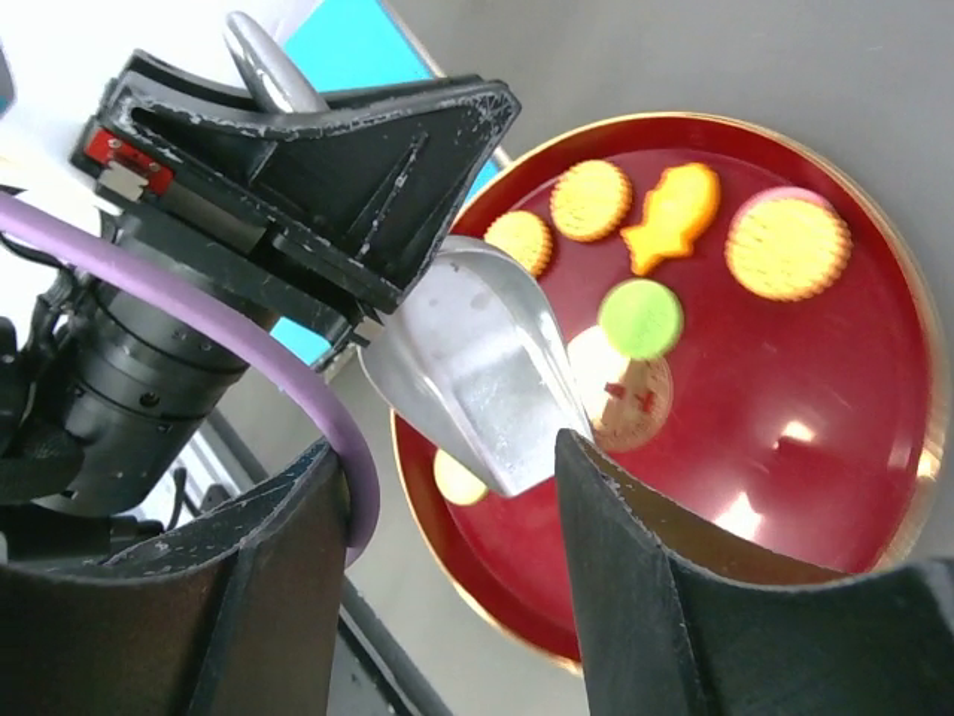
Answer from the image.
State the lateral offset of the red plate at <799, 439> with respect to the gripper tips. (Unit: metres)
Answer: 0.154 metres to the right, more or less.
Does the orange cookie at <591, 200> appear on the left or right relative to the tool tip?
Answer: Looks like right.
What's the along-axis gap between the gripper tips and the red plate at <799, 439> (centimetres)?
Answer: Approx. 6.5 centimetres.
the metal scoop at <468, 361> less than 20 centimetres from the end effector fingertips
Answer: Yes.
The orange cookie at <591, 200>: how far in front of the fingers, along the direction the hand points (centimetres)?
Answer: About 20.5 centimetres along the axis.
